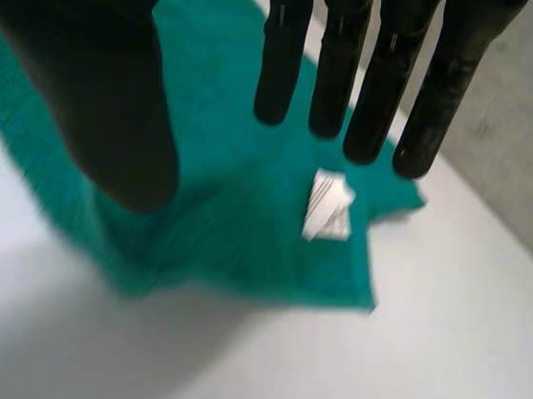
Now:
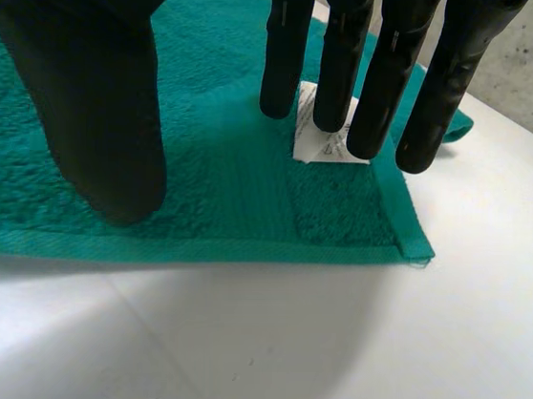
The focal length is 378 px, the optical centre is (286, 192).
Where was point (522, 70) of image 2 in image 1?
[480, 142]
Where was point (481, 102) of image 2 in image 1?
[443, 159]
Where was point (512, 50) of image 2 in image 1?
[476, 124]
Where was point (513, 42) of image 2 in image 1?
[478, 119]
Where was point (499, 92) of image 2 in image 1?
[459, 154]
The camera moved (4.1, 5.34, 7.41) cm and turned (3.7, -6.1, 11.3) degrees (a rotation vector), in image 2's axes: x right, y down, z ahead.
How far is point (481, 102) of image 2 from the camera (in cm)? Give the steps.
Same point in image 1: (443, 159)
Lens distortion: small
Without the rotation = (443, 159) rotated by (-3.7, 6.1, -11.3) degrees = (483, 147)
Shift in y = 147 - 102 = 45 px
Pixels from centre = 147 - 192 = -45 px
Depth = (focal length · move down - pixels from centre · move ahead) / shift = (378 · 5.34 - (-45) · 7.41) / 45 = (2018.52 - (-333.45)) / 45 = 2351.97 / 45 = 52.3 cm
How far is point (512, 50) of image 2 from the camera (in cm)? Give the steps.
Same point in image 1: (476, 124)
Lens distortion: small
Without the rotation = (476, 124) rotated by (-3.7, 6.1, -11.3) degrees = (510, 104)
Shift in y = 104 - 50 = 54 px
Pixels from centre = 104 - 192 = -88 px
Depth = (focal length · move down - pixels from centre · move ahead) / shift = (378 · 5.34 - (-88) · 7.41) / 54 = (2018.52 - (-652.08)) / 54 = 2670.6 / 54 = 49.5 cm
